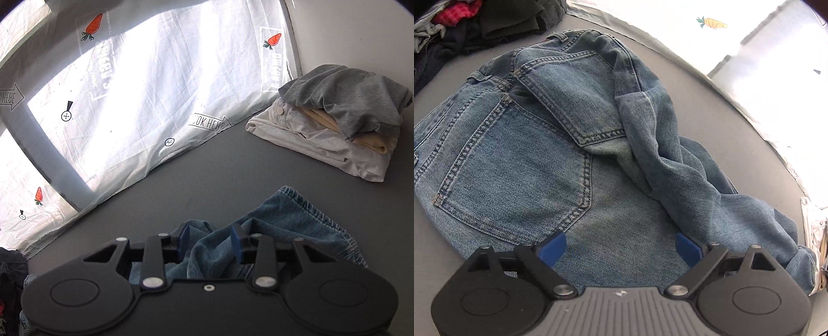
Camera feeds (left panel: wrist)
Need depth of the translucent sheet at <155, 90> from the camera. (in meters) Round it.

0.42m

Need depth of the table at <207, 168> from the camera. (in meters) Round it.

0.44m

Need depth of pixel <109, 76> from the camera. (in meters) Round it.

0.34m

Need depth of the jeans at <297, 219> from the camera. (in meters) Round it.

0.23m

